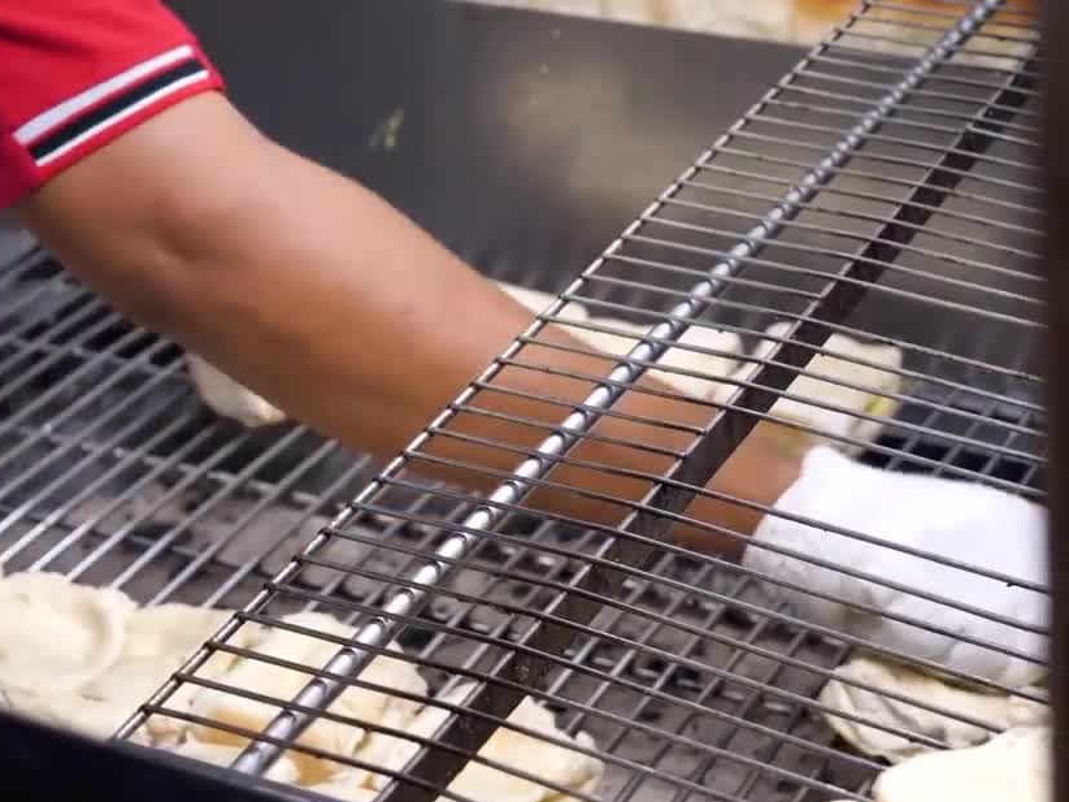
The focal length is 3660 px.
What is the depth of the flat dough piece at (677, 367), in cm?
254.5
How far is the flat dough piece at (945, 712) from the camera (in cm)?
209.3
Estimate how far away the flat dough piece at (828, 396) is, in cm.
249.6
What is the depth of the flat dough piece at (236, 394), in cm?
259.2
